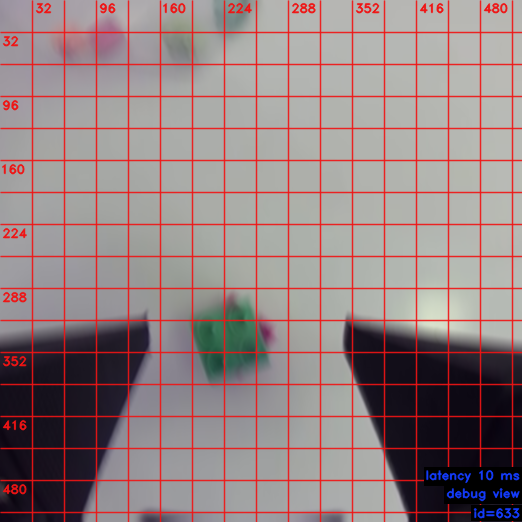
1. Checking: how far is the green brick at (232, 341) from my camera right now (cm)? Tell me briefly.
Maybe 15.3 cm.
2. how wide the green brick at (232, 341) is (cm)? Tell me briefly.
Around 3.2 cm across.
